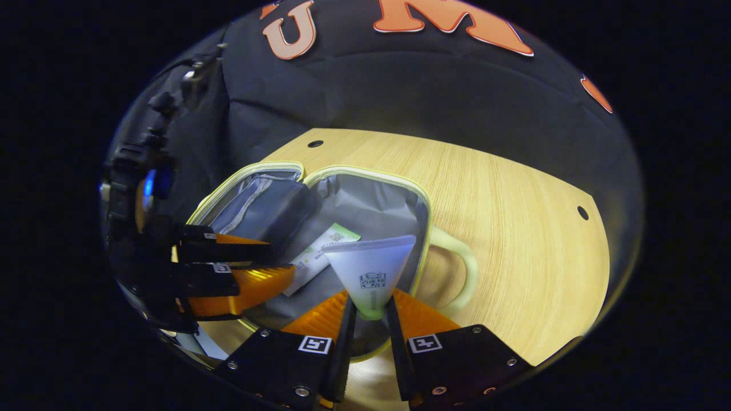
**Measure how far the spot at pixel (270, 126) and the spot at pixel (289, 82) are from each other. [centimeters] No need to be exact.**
around 27 cm

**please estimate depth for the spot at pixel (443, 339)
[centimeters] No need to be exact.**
around 6 cm

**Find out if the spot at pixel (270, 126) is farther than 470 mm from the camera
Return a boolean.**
true

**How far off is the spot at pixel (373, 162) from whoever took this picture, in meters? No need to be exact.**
around 0.44 m

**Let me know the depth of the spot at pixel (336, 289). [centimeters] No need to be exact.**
around 22 cm

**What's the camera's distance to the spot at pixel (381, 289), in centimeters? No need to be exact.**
around 10 cm

